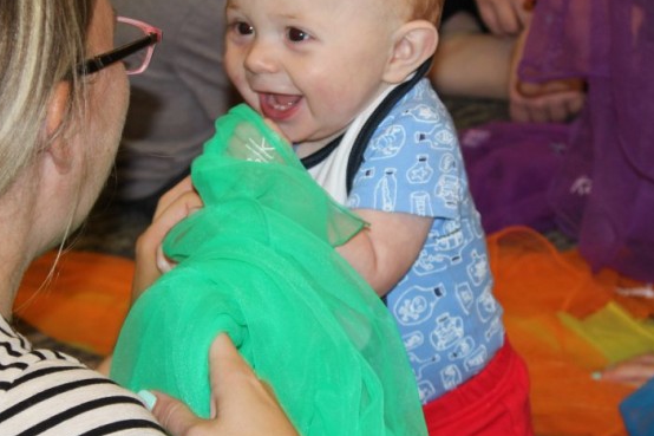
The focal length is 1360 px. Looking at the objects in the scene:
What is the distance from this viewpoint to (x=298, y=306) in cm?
109

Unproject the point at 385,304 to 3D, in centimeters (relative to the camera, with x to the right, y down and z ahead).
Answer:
(6, 8, 129)

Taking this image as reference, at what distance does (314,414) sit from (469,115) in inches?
58.3

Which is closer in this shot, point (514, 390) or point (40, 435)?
point (40, 435)

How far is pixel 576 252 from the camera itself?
2090mm

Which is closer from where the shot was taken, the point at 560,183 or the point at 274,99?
the point at 274,99

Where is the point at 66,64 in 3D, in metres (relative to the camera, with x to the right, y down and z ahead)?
(-0.18, -0.11, 0.94)

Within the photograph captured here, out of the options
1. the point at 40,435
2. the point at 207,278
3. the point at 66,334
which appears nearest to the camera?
the point at 40,435

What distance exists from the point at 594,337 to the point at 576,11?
0.47 meters

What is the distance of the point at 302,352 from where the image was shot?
3.57 ft

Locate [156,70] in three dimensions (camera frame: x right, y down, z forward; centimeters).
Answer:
(-27, -24, 217)

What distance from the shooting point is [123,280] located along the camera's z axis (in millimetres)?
2084

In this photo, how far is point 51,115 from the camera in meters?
0.94

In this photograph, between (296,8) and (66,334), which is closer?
(296,8)

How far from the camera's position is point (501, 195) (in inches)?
86.7

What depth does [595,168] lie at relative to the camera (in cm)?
203

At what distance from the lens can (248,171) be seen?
1.17 m

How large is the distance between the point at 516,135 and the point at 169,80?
1.96ft

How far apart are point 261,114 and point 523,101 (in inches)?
46.3

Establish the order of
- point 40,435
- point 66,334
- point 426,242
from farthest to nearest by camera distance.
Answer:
point 66,334
point 426,242
point 40,435

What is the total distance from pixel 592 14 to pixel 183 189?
2.75ft

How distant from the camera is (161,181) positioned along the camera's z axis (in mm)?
2239

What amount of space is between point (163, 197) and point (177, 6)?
865mm
